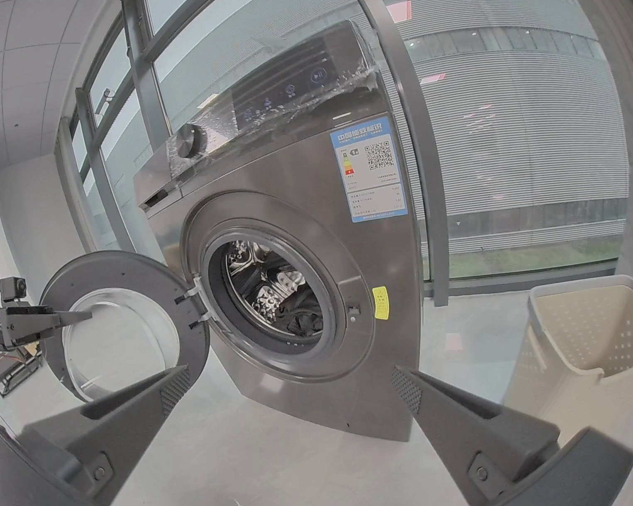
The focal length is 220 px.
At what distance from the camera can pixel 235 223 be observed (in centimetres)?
35.1

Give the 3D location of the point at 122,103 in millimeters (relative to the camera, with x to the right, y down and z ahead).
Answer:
(-1572, -1301, 1147)

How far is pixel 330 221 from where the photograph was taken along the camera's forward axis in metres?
0.277

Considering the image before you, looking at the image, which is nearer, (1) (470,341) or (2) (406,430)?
(2) (406,430)

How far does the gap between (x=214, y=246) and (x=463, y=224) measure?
0.976m

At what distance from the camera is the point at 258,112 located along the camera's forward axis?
0.783ft

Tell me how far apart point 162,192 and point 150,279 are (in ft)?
0.647

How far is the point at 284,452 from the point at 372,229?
0.654 metres

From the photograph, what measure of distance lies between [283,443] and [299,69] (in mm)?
836

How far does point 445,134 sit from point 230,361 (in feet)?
3.675

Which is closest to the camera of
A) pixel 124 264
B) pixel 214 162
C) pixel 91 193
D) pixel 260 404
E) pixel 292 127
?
pixel 292 127

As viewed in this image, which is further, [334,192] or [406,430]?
[406,430]

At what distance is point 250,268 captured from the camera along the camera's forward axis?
71.3 centimetres

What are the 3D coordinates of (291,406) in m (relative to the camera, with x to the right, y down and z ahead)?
(-0.063, 0.450, 0.548)

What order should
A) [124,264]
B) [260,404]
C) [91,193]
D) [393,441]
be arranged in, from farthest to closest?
[91,193], [260,404], [393,441], [124,264]

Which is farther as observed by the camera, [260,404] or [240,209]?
[260,404]

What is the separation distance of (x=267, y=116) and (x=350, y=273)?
0.233 m

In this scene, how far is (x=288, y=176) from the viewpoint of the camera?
0.884 ft

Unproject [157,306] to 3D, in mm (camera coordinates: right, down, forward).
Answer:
(-360, 123, 406)

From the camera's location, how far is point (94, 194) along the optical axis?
1690 millimetres

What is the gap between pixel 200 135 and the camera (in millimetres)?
286

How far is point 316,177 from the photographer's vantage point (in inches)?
10.15

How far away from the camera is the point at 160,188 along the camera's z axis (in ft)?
1.205
